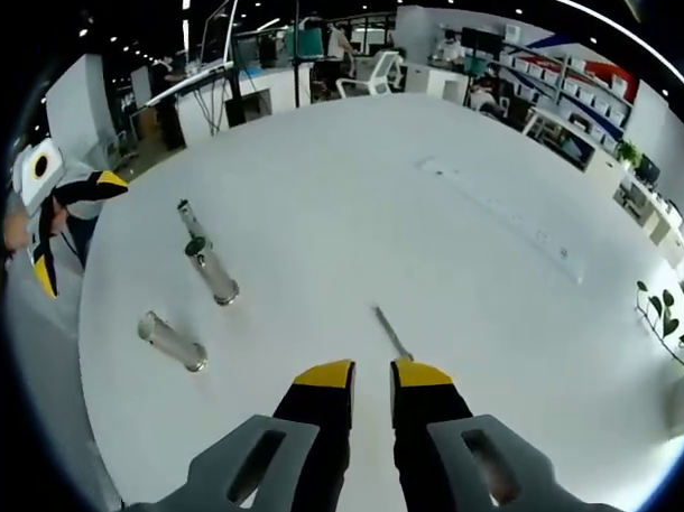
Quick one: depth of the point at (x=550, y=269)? 203 millimeters.
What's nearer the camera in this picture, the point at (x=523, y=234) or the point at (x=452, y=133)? The point at (x=523, y=234).
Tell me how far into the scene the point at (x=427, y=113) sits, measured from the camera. 560 millimeters.
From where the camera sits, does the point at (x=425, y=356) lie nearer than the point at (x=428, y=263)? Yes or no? Yes.
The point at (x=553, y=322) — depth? 161 millimeters.
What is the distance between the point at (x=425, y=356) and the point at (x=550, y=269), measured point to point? 201 millimeters.
